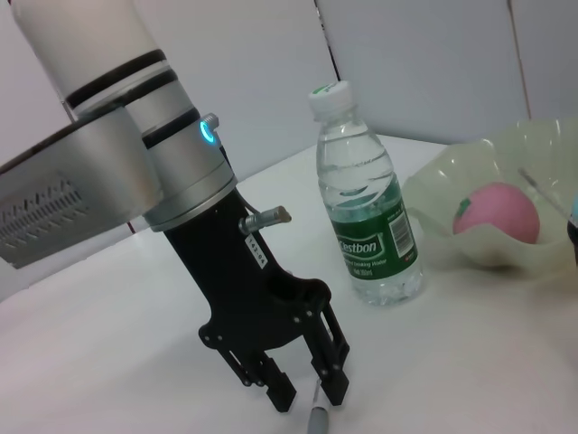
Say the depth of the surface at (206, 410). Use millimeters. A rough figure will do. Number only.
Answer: 406
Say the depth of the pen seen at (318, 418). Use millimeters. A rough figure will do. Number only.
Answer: 349
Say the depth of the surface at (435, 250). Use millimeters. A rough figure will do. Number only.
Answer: 495
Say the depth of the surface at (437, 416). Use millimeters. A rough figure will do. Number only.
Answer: 331
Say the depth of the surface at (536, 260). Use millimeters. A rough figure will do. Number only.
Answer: 391
